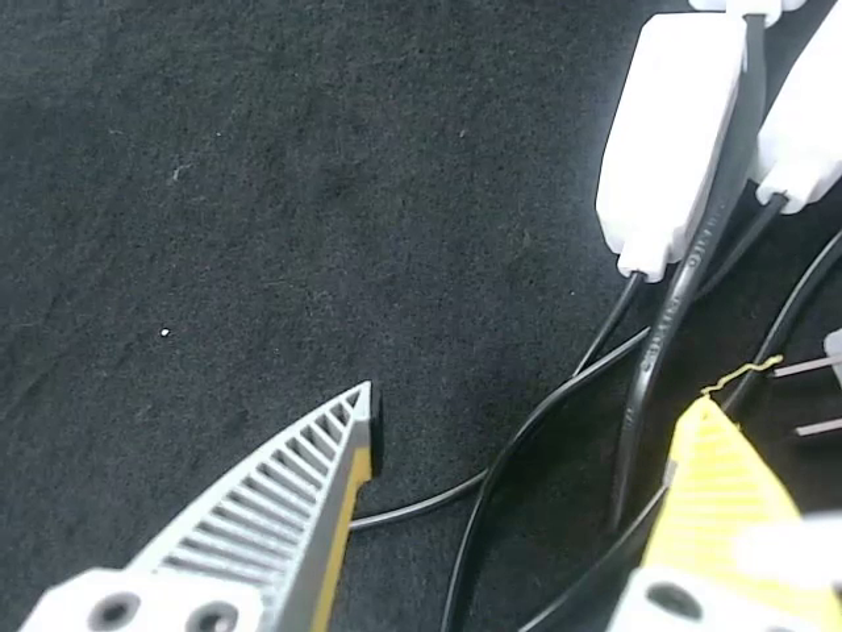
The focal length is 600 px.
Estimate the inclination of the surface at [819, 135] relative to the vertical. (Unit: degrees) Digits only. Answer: 61
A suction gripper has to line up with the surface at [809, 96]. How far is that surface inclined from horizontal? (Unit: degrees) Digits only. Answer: 20
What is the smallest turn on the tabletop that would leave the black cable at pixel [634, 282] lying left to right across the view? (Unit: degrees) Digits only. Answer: 57
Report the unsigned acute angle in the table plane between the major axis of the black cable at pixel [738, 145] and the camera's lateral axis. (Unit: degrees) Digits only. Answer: 69
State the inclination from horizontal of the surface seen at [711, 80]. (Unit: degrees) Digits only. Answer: 2
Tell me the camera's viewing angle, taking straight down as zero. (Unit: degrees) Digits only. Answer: 18
